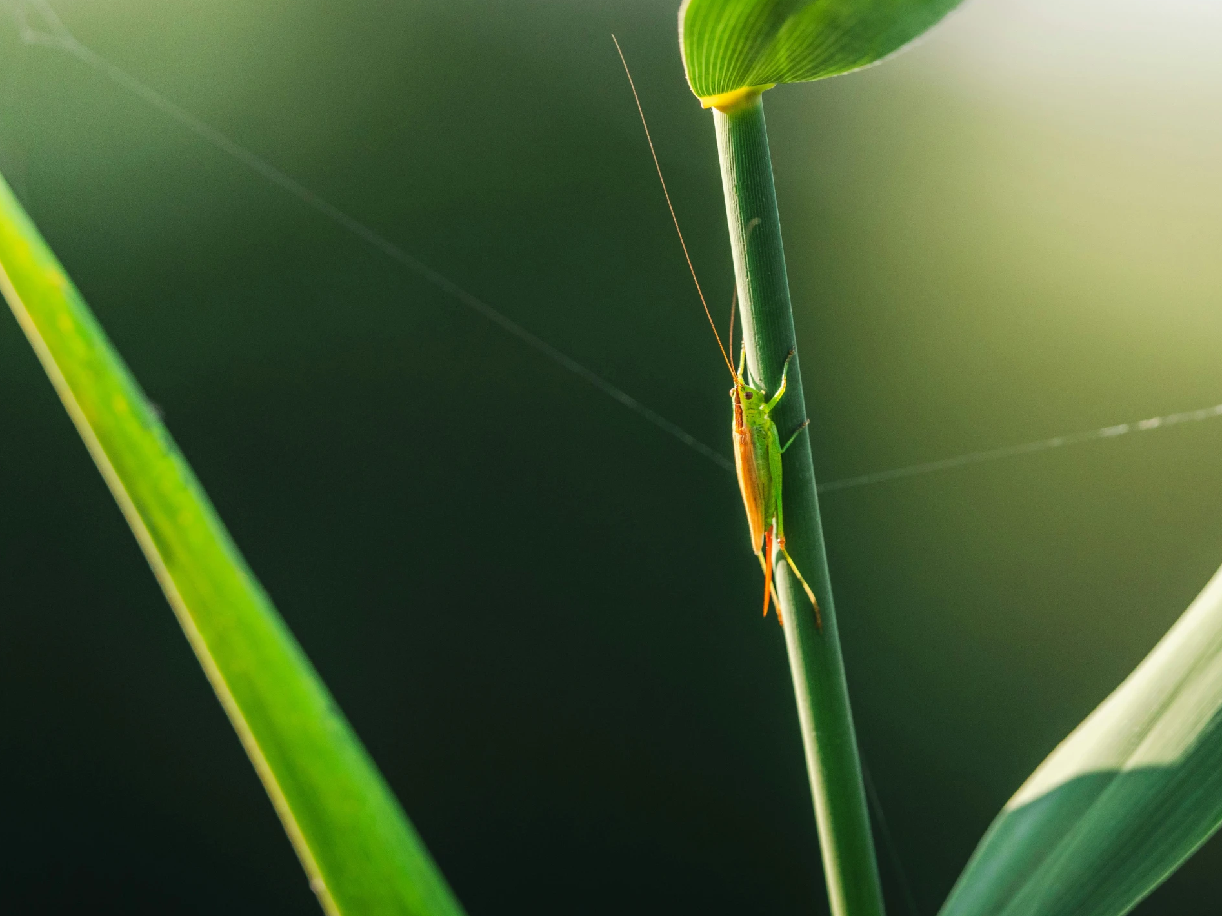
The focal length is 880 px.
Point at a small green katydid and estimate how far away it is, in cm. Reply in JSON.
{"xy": [749, 432], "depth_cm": 9.6}
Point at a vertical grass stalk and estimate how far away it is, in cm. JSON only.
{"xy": [801, 523], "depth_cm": 7.7}
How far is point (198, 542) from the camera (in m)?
0.073
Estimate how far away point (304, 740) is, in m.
0.072
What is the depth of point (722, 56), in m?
0.069
